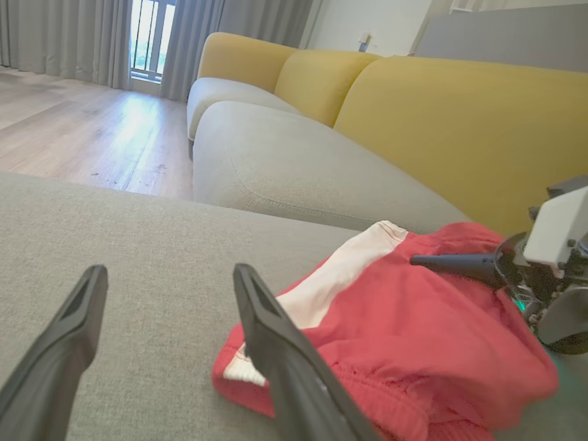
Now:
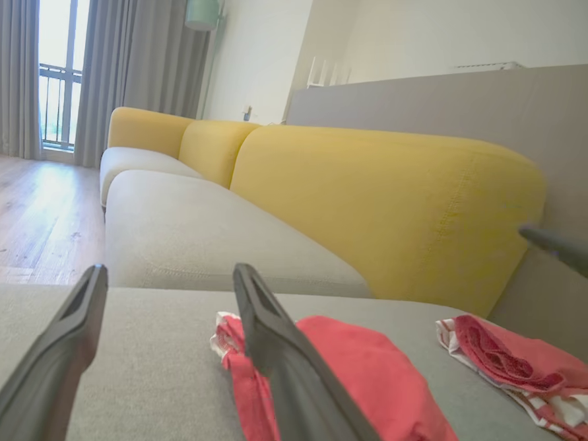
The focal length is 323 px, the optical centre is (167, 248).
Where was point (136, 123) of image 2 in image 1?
[232, 50]
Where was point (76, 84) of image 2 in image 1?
[170, 6]
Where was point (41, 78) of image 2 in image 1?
[135, 1]
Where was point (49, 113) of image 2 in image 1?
[139, 39]
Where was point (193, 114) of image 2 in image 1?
[296, 42]
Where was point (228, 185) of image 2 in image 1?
[331, 124]
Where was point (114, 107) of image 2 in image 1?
[208, 33]
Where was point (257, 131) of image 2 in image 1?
[376, 64]
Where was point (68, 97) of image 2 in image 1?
[160, 21]
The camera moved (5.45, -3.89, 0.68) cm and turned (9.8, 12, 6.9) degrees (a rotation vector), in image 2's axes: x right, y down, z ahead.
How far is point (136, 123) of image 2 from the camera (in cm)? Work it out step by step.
In image 1: (232, 50)
Lens distortion: small
Without the rotation = (232, 50) rotated by (-9.8, -12, -6.9) degrees = (142, 119)
Shift in x = 142 - 136 = 6 px, too small to triangulate
Depth ≈ 267.6 cm
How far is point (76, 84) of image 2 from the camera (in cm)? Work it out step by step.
In image 1: (170, 6)
Lens distortion: small
Without the rotation = (170, 6) rotated by (-9.8, -12, -6.9) degrees = (81, 83)
Shift in x = 81 - 76 = 5 px, too small to triangulate
Depth ≈ 341.0 cm
